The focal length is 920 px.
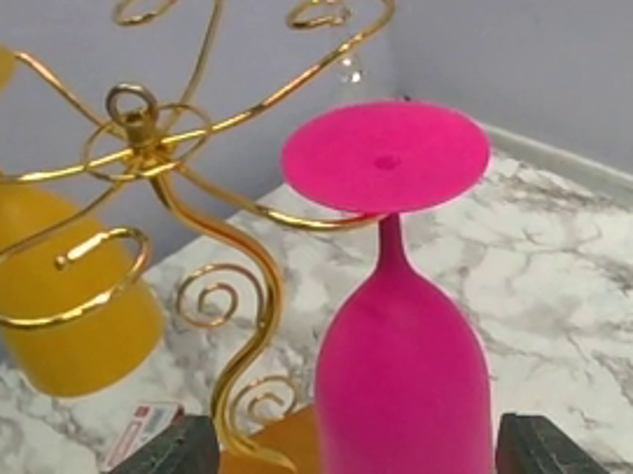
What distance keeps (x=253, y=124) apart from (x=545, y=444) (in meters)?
0.852

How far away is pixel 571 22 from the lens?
0.811 metres

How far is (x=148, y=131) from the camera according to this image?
39.7 centimetres

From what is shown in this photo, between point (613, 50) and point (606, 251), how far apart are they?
0.175 m

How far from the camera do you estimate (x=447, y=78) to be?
39.25 inches

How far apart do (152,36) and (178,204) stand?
0.479m

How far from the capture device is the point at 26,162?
0.828m

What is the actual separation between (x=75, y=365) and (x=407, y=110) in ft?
0.770

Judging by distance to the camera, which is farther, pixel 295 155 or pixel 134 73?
pixel 134 73

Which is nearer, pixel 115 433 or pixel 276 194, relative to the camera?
pixel 115 433

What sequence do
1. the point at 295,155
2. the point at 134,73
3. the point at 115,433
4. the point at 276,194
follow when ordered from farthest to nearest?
the point at 276,194 → the point at 134,73 → the point at 115,433 → the point at 295,155

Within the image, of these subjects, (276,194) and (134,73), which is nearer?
(134,73)

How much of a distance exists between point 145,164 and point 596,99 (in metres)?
0.552

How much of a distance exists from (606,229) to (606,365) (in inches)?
6.47

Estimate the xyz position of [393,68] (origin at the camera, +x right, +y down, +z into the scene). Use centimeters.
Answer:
(8.9, -18.9, 105.6)

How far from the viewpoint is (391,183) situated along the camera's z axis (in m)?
0.324

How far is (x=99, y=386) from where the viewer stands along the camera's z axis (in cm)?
49.3

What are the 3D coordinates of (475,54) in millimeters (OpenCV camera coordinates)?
(162, -183, 937)

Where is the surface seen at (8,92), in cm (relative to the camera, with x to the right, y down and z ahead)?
(-25.4, -11.8, 79.9)

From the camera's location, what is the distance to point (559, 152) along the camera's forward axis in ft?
2.928

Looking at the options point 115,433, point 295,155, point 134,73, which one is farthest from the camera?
point 134,73

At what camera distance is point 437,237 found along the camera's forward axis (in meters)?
0.829

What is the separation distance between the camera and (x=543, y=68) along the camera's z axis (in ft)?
2.847
